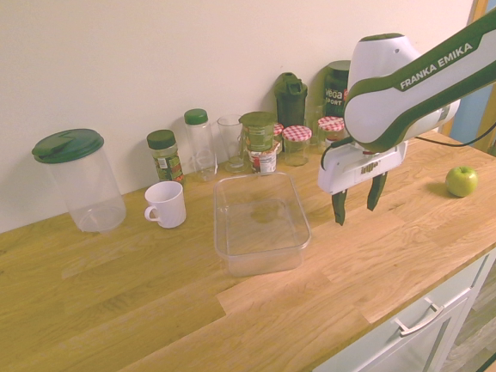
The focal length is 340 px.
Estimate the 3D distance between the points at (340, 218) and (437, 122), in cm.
27.2
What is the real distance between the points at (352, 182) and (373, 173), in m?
0.052
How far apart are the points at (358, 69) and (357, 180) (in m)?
0.199
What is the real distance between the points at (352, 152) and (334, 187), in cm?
6.9
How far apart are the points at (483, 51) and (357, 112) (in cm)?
15.1
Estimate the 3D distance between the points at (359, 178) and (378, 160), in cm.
5.1
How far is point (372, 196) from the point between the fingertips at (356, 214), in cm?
5.1
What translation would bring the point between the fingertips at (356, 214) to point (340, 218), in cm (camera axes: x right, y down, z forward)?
-3.9, 0.7, -3.5
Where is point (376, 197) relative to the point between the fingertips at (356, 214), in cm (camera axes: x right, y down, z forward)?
3.8, -3.6, -1.1
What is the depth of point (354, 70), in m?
0.529
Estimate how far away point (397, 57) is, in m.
0.488
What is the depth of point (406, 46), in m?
0.486
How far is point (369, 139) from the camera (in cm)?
44.3
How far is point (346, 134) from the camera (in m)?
0.591
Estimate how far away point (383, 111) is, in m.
0.413
